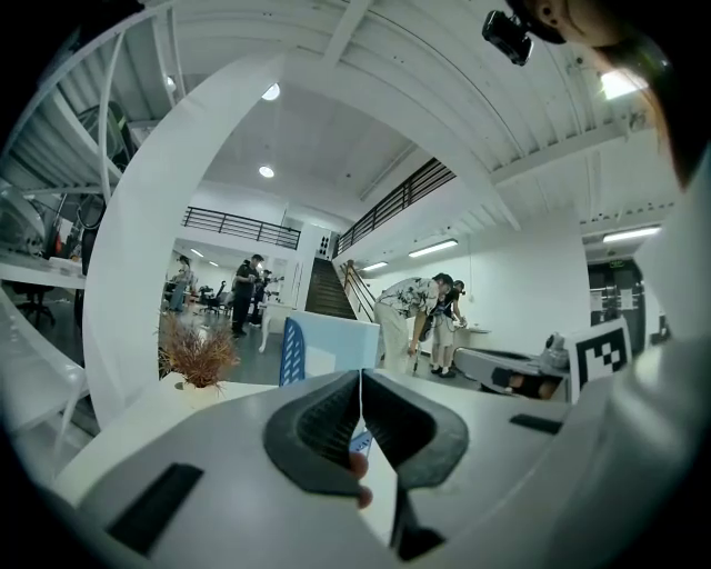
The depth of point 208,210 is 15.8 ft.
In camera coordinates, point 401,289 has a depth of 5.3 ft.
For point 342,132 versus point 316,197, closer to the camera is point 342,132.
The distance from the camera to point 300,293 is 7.9 ft.
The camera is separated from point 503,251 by 7.5 ft.
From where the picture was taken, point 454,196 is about 6.6 ft away.
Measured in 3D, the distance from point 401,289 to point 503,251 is 7.4 ft.
